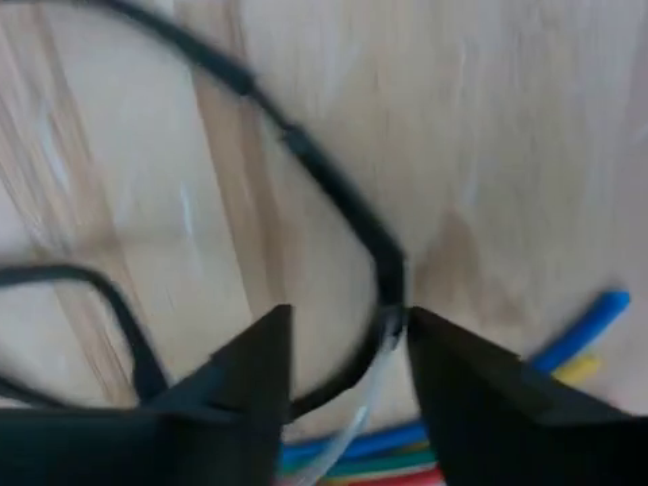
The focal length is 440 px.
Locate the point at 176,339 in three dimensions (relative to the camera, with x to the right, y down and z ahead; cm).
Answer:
(-4.5, 2.9, 13.0)

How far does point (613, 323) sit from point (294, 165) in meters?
0.089

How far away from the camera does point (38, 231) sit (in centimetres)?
11.7

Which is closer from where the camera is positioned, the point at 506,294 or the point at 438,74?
the point at 438,74

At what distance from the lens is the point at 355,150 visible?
0.097 metres

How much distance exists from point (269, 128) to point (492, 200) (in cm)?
5.3

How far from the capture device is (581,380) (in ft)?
0.396

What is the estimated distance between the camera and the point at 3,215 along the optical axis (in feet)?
0.378

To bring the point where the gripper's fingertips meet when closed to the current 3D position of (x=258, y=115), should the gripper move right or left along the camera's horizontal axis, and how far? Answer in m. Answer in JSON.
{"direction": "left", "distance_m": 0.021}

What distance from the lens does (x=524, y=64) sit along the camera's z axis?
8.6cm

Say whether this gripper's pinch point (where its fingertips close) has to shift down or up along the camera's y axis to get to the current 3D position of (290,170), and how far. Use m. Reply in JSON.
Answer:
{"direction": "up", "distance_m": 0.037}

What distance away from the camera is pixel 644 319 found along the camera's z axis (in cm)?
11.0

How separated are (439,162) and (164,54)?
0.208 feet

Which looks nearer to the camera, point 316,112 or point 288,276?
point 316,112

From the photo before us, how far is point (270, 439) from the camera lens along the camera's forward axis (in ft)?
0.254

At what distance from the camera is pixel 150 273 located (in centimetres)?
11.9

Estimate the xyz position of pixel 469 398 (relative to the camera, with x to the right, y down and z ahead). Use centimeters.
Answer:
(2.3, 2.5, 7.1)

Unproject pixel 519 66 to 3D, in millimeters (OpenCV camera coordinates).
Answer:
(38, -34, 86)

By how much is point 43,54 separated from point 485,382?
0.361 feet

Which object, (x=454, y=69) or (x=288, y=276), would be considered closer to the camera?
(x=454, y=69)

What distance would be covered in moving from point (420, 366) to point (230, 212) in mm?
57

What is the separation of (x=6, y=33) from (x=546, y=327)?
145 mm

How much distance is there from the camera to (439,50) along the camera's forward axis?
8.6cm

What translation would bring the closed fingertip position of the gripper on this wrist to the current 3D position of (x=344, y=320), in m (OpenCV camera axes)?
(-0.001, 0.001, 0.010)

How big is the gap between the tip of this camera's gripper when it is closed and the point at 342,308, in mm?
9
